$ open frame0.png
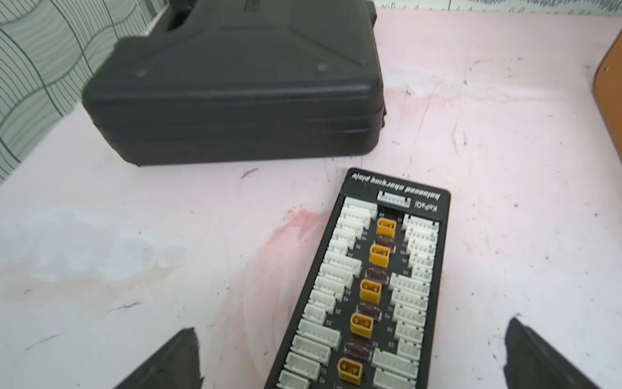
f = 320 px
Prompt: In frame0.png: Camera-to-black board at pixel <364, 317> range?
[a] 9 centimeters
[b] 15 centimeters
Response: b

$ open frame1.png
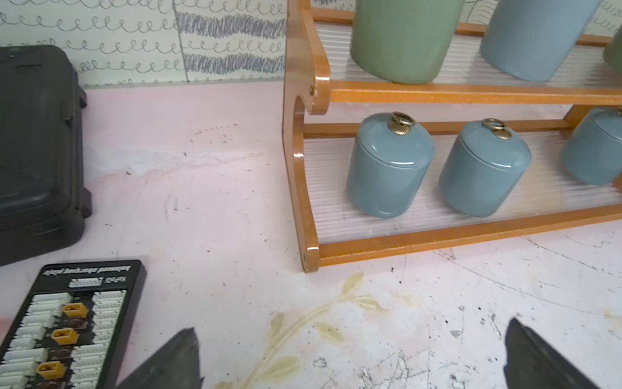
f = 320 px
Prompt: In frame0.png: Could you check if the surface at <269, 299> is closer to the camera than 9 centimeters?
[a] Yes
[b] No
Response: b

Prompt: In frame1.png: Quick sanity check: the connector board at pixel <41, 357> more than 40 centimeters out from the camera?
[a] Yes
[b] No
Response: b

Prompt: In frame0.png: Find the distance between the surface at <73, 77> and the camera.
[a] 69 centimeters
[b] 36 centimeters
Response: b

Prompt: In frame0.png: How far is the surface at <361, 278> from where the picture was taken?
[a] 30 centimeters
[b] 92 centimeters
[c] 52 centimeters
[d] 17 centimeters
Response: d

